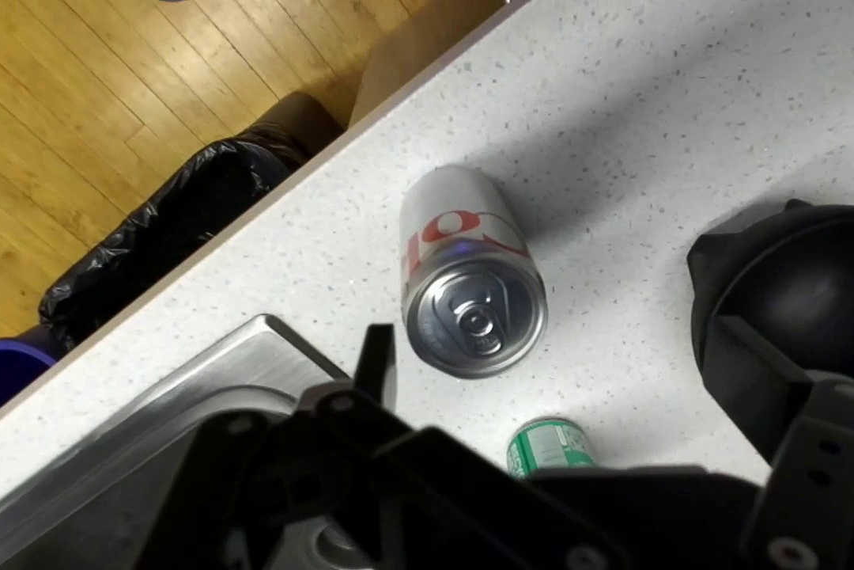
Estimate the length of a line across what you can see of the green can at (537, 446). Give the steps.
True span ≈ 5.3 cm
Opposite edges: (507, 451), (588, 439)
Span in the image = √((588 - 507)² + (451 - 439)²) = 82 px
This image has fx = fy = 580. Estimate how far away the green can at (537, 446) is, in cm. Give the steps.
Distance = focal length · true span / span in the image = 580 · 5.3 / 82 = 37.5 cm
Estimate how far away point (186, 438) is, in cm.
38.2
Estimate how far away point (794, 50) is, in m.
0.281
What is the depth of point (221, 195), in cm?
69.8
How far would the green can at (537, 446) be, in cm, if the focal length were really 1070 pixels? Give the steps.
Distance = focal length · true span / span in the image = 1070 · 5.3 / 82 = 69.2 cm
